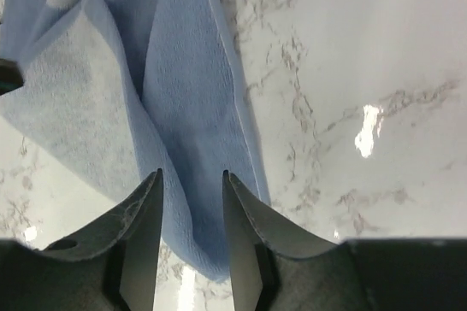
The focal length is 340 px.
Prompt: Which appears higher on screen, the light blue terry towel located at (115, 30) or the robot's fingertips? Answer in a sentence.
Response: In the image, the light blue terry towel located at (115, 30) appears higher than the robot's fingertips.

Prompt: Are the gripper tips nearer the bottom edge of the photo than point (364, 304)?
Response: No.

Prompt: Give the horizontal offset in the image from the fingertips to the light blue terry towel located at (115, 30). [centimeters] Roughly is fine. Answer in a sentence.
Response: The sideways correction needed to align the end effector with the light blue terry towel located at (115, 30) is 5 cm left.

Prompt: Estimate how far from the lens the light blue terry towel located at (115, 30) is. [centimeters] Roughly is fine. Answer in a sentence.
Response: The light blue terry towel located at (115, 30) lies at roughly 22 cm from the camera.

